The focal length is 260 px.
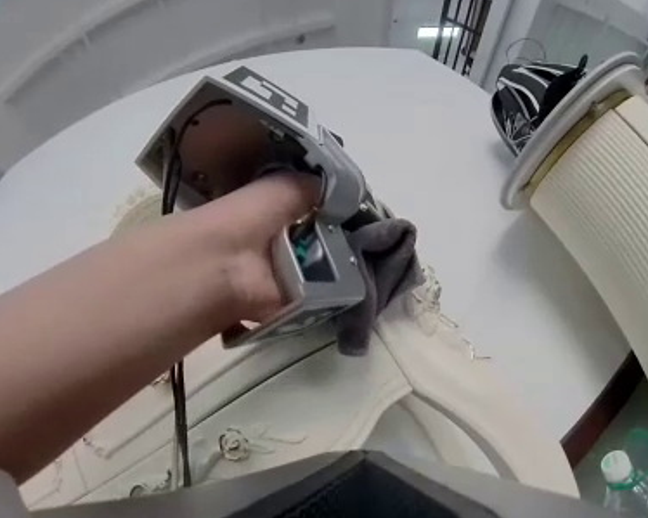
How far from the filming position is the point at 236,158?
6.07 inches

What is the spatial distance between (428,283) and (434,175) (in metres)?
0.775

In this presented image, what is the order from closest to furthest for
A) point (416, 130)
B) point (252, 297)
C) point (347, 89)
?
point (252, 297) → point (416, 130) → point (347, 89)

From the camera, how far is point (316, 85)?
4.084 ft

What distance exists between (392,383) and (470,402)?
7.2cm

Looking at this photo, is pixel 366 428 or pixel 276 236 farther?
pixel 366 428

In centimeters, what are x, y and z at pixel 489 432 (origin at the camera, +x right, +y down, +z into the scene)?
(13.7, 13.9, 15.8)

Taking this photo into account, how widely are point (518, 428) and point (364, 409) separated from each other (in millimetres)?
138

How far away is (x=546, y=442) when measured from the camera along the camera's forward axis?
139 mm

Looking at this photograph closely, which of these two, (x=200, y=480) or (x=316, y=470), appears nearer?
(x=316, y=470)

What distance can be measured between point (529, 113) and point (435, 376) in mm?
891

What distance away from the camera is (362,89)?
1204 millimetres

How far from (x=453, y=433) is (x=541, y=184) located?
593mm

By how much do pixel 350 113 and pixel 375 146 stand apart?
0.243 meters

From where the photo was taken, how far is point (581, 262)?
477mm

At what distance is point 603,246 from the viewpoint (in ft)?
1.221

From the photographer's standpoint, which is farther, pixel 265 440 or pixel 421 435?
pixel 421 435

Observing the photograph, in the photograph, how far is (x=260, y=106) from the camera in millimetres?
126

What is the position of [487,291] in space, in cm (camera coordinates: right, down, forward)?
(46.6, 7.7, 65.9)

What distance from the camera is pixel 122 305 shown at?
95 mm

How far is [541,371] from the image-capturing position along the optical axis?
20.74 inches

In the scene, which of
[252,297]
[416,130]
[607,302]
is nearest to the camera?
[252,297]

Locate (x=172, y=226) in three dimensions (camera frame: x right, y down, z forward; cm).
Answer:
(-7.1, -1.8, 12.0)
